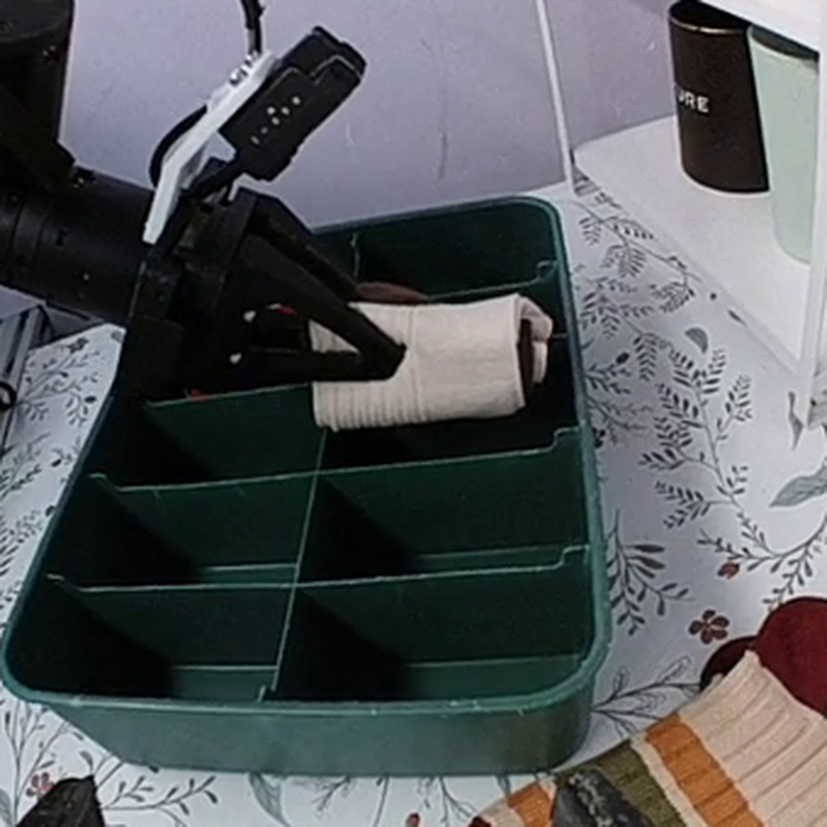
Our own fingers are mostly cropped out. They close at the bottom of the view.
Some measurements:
Right now, the green divided tray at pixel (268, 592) is 23.2 centimetres from the gripper tips.
